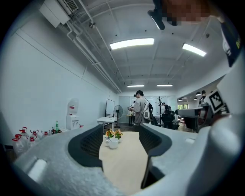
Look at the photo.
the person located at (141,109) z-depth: 135 centimeters
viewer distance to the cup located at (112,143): 47 centimeters
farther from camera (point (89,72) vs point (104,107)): Point (104,107)
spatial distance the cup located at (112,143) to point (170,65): 459 centimeters
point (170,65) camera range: 275 centimeters
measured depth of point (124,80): 447 centimeters
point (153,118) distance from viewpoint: 202 centimeters
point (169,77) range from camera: 371 centimeters
